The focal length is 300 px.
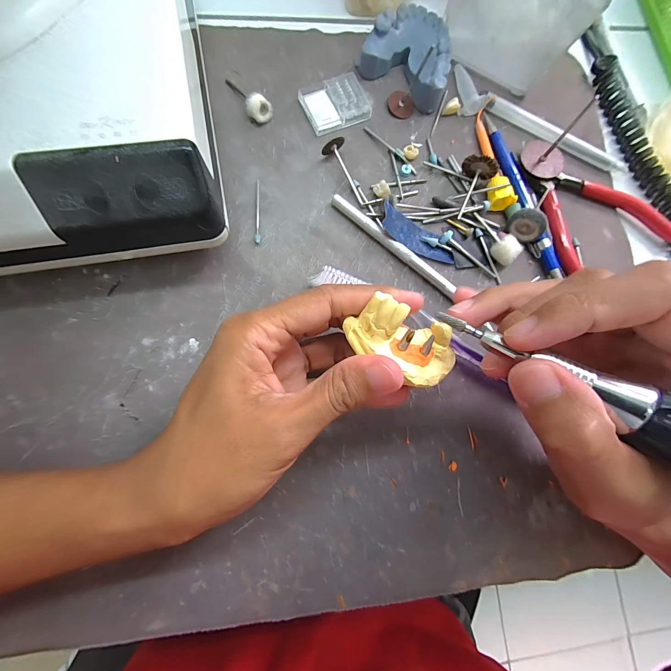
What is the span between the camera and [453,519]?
187 mm

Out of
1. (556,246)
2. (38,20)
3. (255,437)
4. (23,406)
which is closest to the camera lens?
(255,437)

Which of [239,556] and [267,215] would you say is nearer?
[239,556]

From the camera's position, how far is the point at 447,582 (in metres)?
0.180

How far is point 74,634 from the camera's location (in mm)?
157

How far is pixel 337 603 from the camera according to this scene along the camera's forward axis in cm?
17.1

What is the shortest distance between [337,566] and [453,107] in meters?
0.322

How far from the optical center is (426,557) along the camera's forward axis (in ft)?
0.594

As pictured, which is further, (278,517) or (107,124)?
(278,517)

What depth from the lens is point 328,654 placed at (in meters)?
0.268

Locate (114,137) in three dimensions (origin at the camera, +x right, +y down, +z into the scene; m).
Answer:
(-0.096, -0.085, 0.133)

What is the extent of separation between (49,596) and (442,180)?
34.7 cm

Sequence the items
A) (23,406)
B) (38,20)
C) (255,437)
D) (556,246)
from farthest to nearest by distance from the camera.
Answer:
(556,246) > (23,406) > (38,20) > (255,437)

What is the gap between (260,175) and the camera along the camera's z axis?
21.2cm

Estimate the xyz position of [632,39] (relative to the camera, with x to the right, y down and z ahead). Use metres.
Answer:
(0.271, -0.270, 0.283)

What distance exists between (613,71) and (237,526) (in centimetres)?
41.9

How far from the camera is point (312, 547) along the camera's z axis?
175mm

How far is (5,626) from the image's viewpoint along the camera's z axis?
0.155m

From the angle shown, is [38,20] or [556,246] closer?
[38,20]

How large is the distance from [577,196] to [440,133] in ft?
0.378

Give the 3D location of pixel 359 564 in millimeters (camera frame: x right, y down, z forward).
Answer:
(14, 135, 176)

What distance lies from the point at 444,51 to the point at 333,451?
0.283 meters

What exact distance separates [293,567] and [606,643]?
137.5 cm
